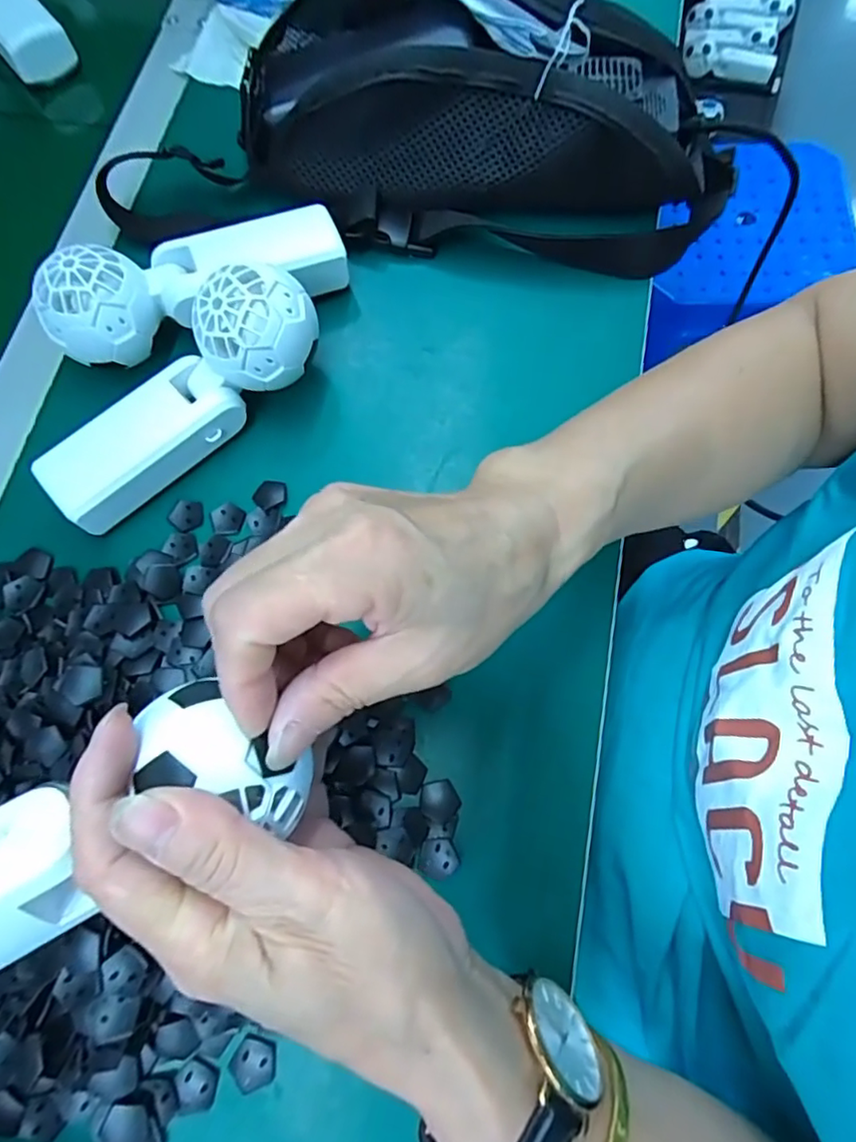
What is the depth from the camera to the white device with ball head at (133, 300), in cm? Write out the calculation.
Opposite edges: (35, 316), (347, 266)
Real size parallel to the image plane ≈ 18.3 cm
Size in the image = sqrt((347 - 35)^2 + (316 - 266)^2) = 316 px
Focal length ≈ 580 px
Distance = focal length * real size / size in the image = 580 * 18.3 / 316 = 33.6 cm
